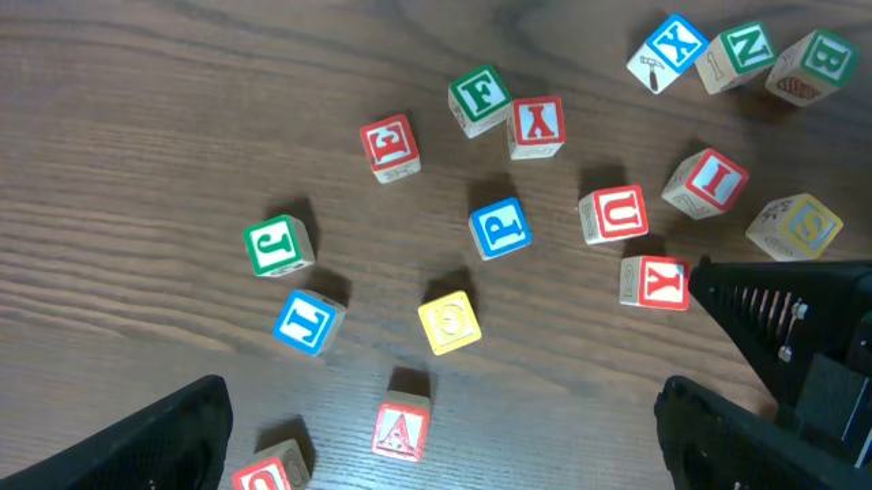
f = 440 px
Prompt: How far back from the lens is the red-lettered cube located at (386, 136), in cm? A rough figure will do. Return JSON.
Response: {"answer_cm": 27}

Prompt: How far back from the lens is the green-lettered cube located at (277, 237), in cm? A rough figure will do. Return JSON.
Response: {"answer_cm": 27}

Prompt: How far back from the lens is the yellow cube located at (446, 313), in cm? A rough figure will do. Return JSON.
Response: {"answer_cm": 26}

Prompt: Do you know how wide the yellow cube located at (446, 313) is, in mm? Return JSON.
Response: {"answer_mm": 30}

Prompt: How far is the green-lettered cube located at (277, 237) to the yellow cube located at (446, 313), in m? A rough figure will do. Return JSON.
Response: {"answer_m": 0.11}

